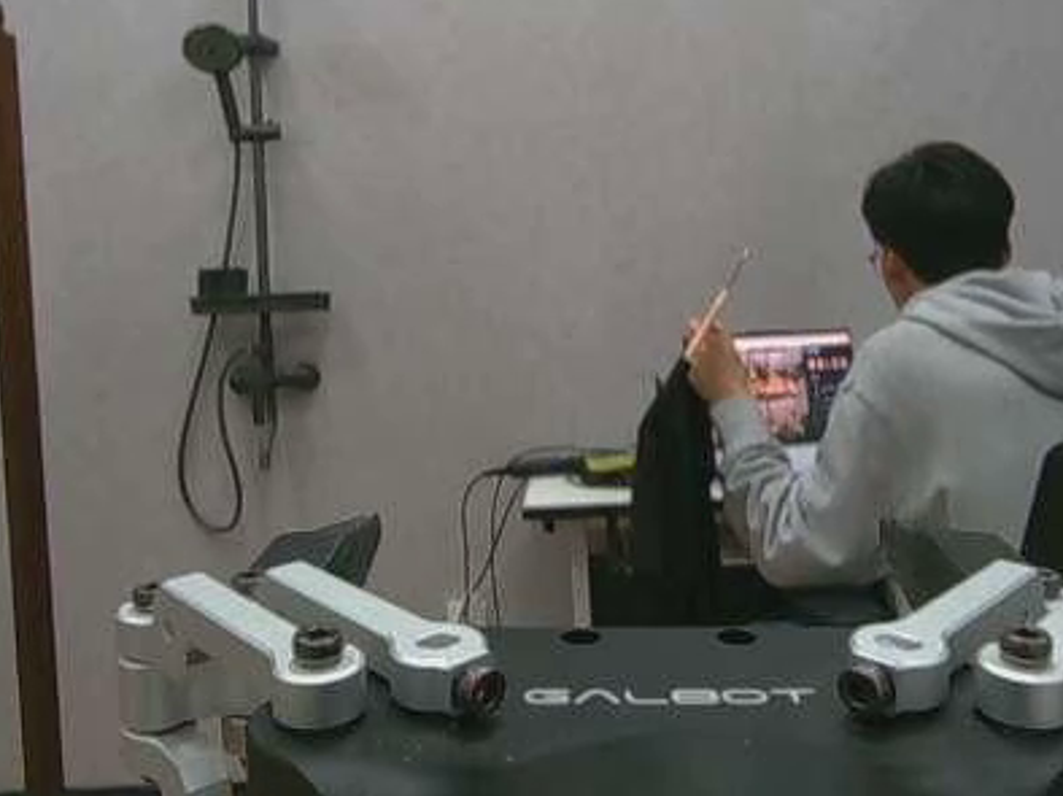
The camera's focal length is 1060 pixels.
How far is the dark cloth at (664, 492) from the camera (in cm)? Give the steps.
Real size ≈ 9.9 cm
Opposite edges: (632, 492), (708, 492)
Size in the image = 708 − 632 = 76 px
Distance from the camera = focal length × real size ÷ size in the image = 1060 × 9.9 ÷ 76 = 138.1 cm
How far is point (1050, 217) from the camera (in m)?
2.301
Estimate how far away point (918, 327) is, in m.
1.273
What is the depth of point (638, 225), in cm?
230.2
